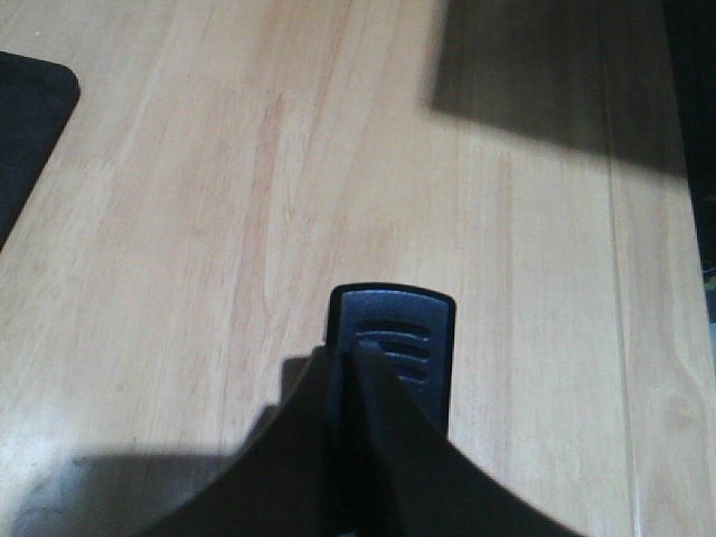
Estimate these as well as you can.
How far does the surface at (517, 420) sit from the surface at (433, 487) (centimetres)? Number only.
15.8
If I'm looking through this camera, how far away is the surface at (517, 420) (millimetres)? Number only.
211
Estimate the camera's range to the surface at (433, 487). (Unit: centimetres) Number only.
6.8
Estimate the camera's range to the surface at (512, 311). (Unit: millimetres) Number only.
230
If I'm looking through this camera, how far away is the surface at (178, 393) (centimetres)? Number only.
20.1
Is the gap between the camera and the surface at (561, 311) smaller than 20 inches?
yes
